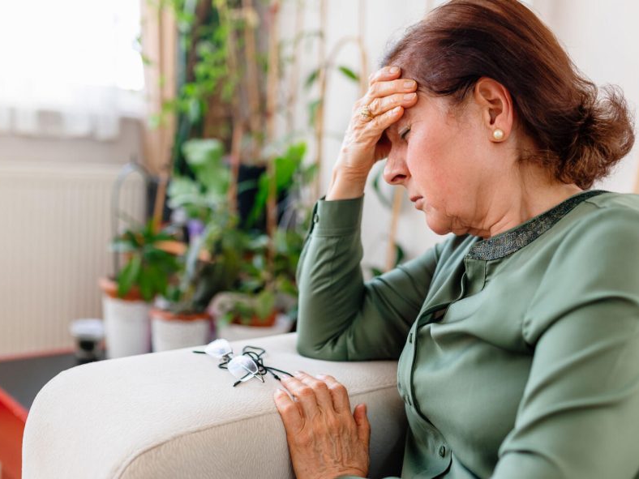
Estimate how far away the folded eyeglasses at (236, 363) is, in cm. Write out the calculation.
Opposite edges: (191, 352), (292, 376)
Physical span: about 15.5 cm
Span in the image = sqrt((292 - 191)^2 + (376 - 352)^2) = 104 px
Focal length: about 710 px
Distance = focal length * physical span / span in the image = 710 * 15.5 / 104 = 105.8 cm
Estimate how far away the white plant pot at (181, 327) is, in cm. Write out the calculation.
Opposite edges: (150, 330), (212, 330)
Physical span: about 19.5 cm
Span in the image = 212 - 150 = 62 px
Distance = focal length * physical span / span in the image = 710 * 19.5 / 62 = 223.3 cm
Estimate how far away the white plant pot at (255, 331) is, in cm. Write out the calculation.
Opposite edges: (216, 331), (292, 324)
Physical span: about 23.5 cm
Span in the image = sqrt((292 - 216)^2 + (331 - 324)^2) = 76 px
Distance = focal length * physical span / span in the image = 710 * 23.5 / 76 = 219.5 cm
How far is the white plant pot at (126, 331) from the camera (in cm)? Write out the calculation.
Opposite edges: (118, 298), (118, 358)
Physical span: about 20.4 cm
Span in the image = 358 - 298 = 60 px
Distance = focal length * physical span / span in the image = 710 * 20.4 / 60 = 241.4 cm
